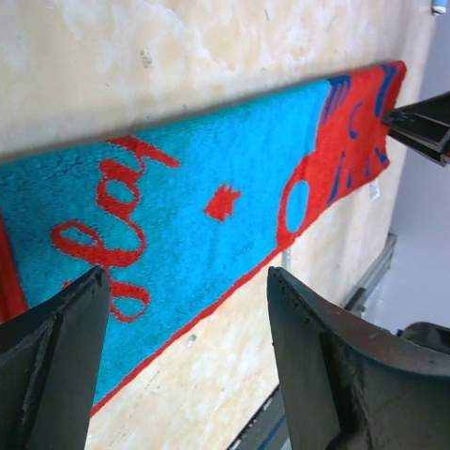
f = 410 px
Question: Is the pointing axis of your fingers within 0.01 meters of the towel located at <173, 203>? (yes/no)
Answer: no

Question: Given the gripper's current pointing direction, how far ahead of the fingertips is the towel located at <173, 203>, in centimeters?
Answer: 5.7 centimeters

